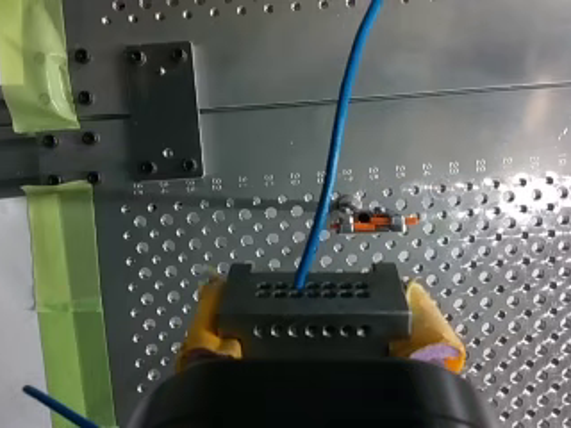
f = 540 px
- the spot at pixel [338, 280] camera range: 125 millimeters.
- the spot at pixel [72, 107] to the spot at pixel [530, 116] straight line: 342 millimeters.
- range to the spot at pixel [147, 282]: 416 millimeters.
- the spot at pixel [546, 405] observed depth: 410 millimeters.
- the spot at pixel [470, 77] distance from lens: 398 millimeters.
- distance from camera to the spot at pixel [537, 159]: 400 millimeters.
- the spot at pixel [72, 107] depth estimate: 411 millimeters.
